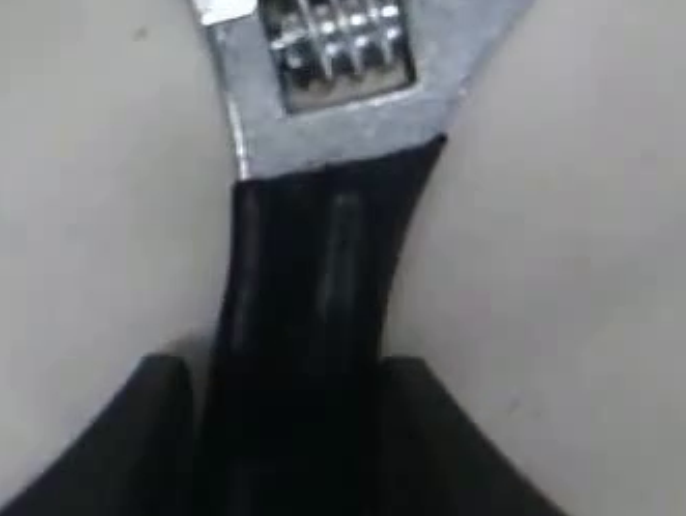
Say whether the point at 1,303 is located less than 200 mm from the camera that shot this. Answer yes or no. Yes.
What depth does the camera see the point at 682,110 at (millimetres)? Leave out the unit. 112
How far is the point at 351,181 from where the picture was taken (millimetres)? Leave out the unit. 112
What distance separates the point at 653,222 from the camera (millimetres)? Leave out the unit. 113
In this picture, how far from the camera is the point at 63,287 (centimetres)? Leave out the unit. 11.4
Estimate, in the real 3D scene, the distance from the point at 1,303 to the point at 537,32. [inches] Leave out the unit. 2.6
